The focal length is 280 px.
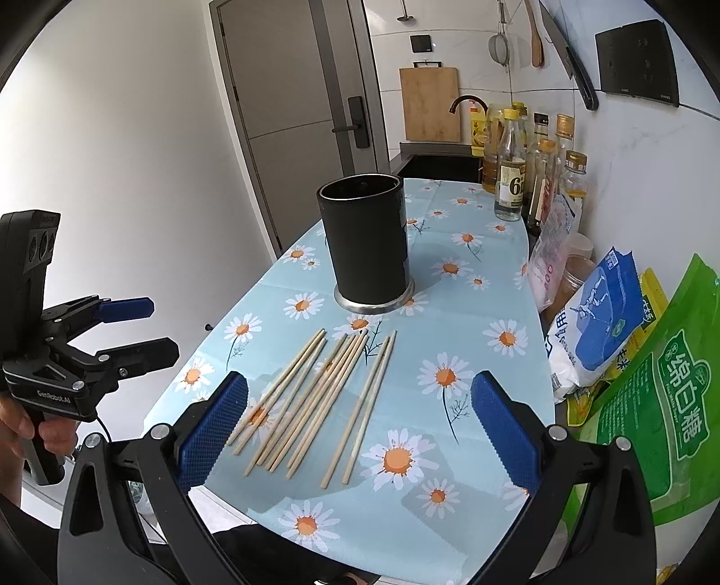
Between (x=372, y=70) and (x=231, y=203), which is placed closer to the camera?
(x=372, y=70)

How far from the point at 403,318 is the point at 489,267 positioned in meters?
0.183

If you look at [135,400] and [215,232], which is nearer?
[135,400]

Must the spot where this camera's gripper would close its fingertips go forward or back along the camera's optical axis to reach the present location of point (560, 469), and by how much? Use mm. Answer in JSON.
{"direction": "back", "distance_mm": 83}

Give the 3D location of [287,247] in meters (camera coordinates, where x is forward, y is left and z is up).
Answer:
(1.901, 0.491, 0.361)

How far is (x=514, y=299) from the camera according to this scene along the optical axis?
34.9cm

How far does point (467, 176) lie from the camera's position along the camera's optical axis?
3.494 feet

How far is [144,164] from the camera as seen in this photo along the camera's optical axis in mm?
933

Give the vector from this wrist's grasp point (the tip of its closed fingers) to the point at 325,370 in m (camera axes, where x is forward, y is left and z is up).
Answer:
(0.184, 0.038, -0.047)

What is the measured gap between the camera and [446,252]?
0.463 meters

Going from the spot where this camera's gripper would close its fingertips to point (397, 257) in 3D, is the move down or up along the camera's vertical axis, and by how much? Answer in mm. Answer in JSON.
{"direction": "up", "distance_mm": 88}

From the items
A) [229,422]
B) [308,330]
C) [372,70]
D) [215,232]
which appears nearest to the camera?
[229,422]

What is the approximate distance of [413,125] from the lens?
105.6 cm

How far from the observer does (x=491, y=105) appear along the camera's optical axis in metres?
0.530

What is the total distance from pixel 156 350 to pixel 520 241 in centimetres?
55.9

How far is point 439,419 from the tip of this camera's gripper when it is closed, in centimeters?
16.3

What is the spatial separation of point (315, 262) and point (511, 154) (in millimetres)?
455

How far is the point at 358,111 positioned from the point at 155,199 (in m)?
1.105

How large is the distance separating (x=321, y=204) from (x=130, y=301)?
23.0cm

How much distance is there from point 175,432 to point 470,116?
131.7cm

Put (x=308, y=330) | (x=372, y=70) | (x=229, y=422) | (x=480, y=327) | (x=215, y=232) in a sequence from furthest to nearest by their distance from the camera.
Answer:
(x=215, y=232)
(x=372, y=70)
(x=308, y=330)
(x=480, y=327)
(x=229, y=422)

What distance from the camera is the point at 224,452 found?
0.241 meters

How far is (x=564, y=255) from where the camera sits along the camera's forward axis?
0.800ft

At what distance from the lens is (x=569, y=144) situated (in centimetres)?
28.2

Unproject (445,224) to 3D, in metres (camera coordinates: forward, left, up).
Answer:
(0.542, -0.185, 0.155)

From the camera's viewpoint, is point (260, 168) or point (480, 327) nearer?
point (480, 327)

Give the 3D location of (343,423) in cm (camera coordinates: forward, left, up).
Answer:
(25.9, 1.4, -12.6)
